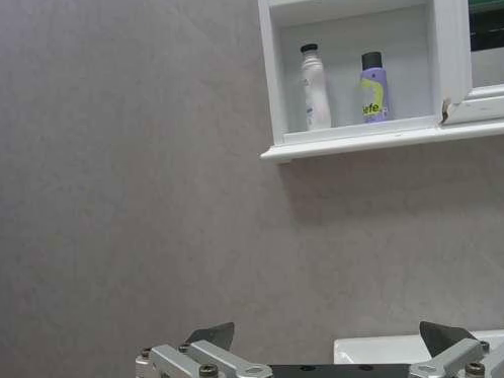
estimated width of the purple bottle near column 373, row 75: 0.04 m
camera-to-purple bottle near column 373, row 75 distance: 0.67 m
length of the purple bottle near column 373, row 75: 0.12 m
